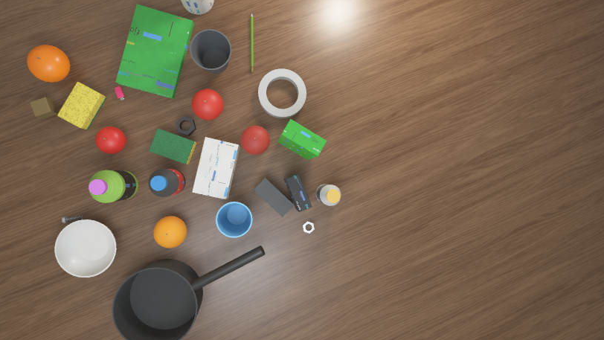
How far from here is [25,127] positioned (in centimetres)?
86.1

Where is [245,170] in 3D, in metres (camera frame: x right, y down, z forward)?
(-0.133, 0.000, 0.911)

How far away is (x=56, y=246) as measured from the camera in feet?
2.710

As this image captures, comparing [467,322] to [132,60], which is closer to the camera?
[132,60]

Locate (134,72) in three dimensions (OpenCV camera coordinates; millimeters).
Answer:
(-377, -219, 869)

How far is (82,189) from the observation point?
0.872 m

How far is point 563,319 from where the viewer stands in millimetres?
994

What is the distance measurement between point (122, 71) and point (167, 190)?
300 mm

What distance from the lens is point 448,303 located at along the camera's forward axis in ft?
3.152

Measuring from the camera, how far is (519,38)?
3.250 feet

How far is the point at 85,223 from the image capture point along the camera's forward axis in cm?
85.0

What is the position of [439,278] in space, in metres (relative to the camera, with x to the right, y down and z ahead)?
(0.347, 0.275, 0.959)

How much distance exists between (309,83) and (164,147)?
0.367 meters

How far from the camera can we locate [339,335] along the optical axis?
930mm

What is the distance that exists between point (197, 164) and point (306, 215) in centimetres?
28.6

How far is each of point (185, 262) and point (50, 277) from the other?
0.292m

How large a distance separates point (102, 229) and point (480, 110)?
0.958 m

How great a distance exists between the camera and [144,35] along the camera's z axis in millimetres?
872

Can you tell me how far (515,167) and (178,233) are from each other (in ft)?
2.781
